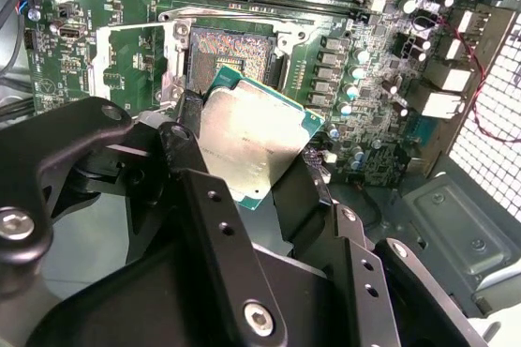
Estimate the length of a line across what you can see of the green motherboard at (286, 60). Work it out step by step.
Physical size ≈ 28.9 cm
Endpoints: (29, 60), (431, 60)
Size in pixels = 431 − 29 = 402 px
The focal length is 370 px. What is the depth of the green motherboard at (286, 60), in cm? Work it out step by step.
Depth = focal length × physical size / size in pixels = 370 × 28.9 / 402 = 26.6 cm
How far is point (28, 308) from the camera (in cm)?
6.1
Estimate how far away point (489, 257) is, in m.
0.202
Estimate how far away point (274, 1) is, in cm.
24.3
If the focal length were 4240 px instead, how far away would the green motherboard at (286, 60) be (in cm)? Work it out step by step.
Depth = focal length × physical size / size in pixels = 4240 × 28.9 / 402 = 304.8 cm
